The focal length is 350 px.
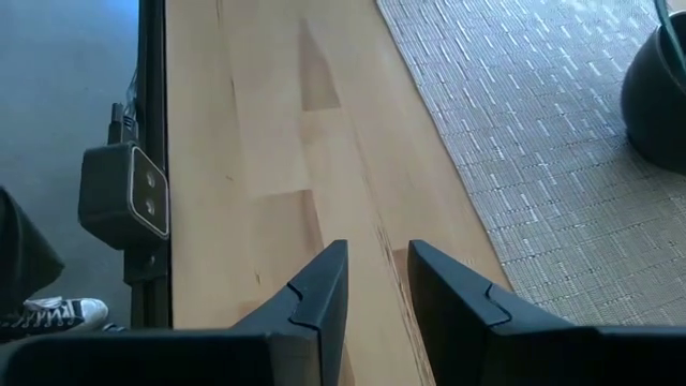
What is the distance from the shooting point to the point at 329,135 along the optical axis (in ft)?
0.900

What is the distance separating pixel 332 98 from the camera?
29.2 cm

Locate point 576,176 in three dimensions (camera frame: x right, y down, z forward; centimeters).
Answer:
(18.5, -1.5, 27.9)

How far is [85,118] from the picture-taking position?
4.282 ft

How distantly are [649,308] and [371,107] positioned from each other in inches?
9.64

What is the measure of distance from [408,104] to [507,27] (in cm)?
16.4

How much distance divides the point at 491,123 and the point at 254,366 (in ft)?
0.993

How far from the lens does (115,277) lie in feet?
3.447

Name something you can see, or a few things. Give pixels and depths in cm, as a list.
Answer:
- bowl (659, 91): 24.6 cm

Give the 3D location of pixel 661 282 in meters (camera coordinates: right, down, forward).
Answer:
(0.222, 0.062, 0.244)

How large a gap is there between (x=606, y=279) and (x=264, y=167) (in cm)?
25.4

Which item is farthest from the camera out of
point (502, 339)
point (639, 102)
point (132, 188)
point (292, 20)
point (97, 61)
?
point (97, 61)

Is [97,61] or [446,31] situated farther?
[97,61]

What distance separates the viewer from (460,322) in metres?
0.068

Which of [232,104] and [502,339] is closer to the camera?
[502,339]

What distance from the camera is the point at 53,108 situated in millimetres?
1306

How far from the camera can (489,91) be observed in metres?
0.314

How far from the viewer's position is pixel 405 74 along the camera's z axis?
0.314 meters
